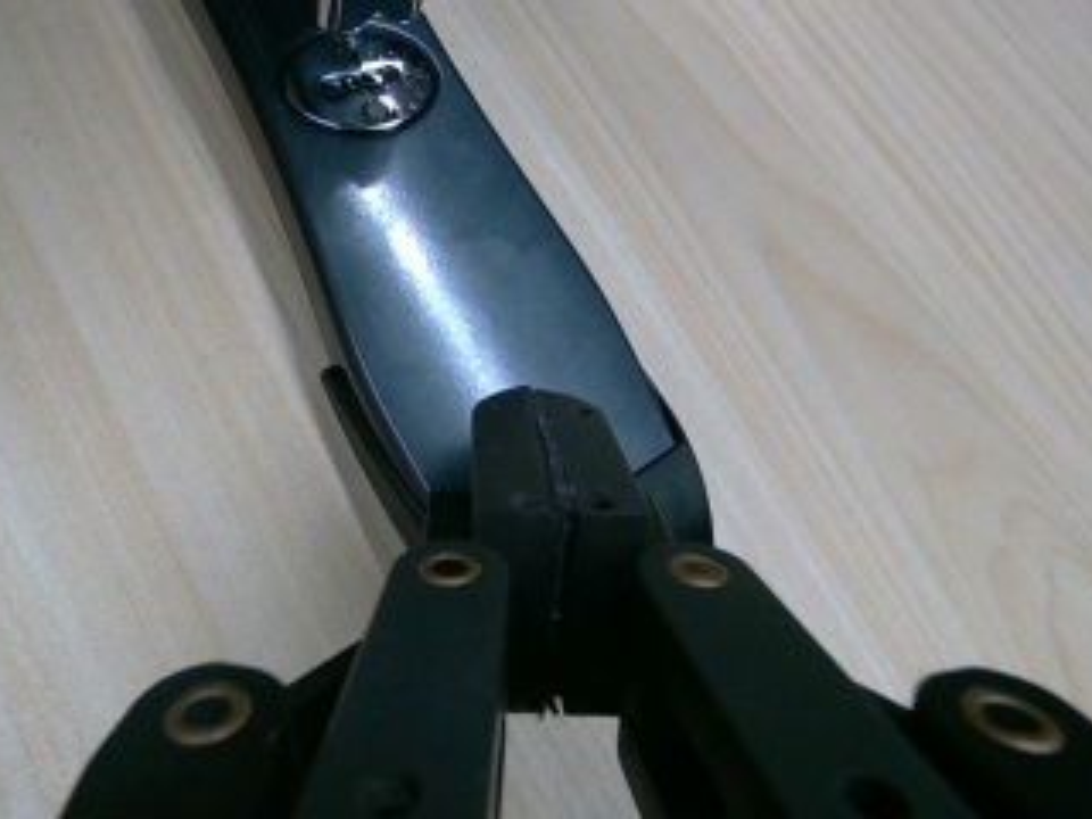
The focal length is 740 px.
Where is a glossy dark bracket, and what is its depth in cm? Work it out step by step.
Location: (465, 315)
Opposite edges: (329, 341), (550, 218)
Apparent span = √((550 − 329)² + (341 − 218)²) = 253 px
Real span ≈ 4.5 cm
Distance = focal length × real span / apparent span = 740 × 4.5 / 253 = 13.2 cm
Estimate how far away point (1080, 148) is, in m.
0.203
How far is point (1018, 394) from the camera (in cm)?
16.6
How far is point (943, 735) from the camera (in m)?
0.055
